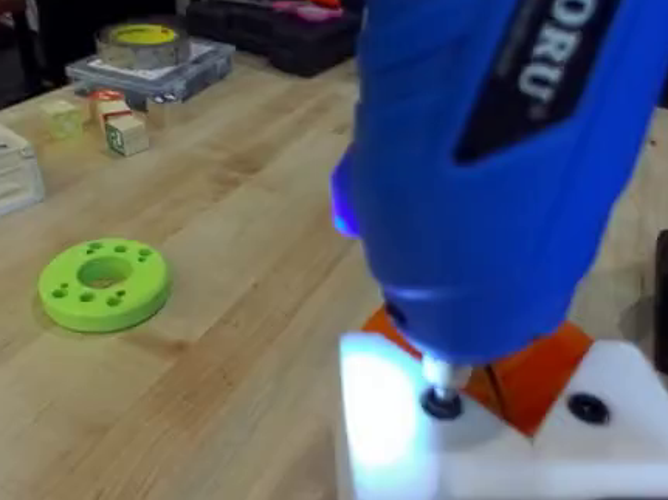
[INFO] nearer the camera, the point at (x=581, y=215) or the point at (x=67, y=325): The point at (x=581, y=215).
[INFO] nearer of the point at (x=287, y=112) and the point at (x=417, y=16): The point at (x=417, y=16).
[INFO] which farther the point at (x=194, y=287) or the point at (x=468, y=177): The point at (x=194, y=287).
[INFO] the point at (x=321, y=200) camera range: 0.54 meters.
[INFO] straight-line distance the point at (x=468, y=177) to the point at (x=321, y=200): 0.47 meters.
